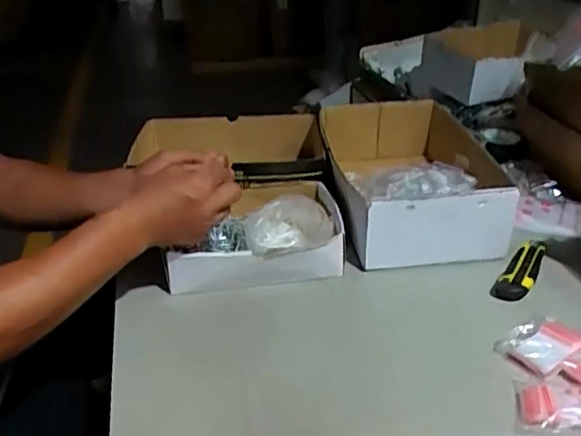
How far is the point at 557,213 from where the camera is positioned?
85.4cm

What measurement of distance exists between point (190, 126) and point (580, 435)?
72.8cm

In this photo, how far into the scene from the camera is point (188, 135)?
102.6 cm

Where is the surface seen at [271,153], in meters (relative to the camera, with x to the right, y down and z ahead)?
(-0.034, -0.113, 1.051)

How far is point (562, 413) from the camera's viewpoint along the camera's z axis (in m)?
0.552

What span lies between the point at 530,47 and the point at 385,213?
1.832ft

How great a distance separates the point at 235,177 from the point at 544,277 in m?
0.431

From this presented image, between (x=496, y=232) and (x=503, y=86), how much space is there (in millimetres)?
448

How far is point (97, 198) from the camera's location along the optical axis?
2.864ft

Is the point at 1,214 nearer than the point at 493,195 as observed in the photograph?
No

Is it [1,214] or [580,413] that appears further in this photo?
[1,214]

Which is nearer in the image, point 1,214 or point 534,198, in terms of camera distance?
point 534,198

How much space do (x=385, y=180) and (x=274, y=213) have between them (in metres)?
0.172

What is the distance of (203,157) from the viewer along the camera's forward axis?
71.9cm

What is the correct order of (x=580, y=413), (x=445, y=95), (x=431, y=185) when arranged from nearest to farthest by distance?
(x=580, y=413) < (x=431, y=185) < (x=445, y=95)

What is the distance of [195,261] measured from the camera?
71.3cm

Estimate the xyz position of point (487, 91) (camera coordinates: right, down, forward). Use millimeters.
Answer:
(365, -233, 1102)

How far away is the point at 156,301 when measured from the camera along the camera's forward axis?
29.33 inches

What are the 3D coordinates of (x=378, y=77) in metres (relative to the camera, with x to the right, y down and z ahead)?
(0.200, -0.318, 1.347)

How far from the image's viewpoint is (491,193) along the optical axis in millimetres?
723

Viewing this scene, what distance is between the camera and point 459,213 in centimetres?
73.4

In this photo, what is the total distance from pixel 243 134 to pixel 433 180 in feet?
1.123

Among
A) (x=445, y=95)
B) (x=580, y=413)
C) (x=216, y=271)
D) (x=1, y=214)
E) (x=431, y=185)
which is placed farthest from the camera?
(x=445, y=95)
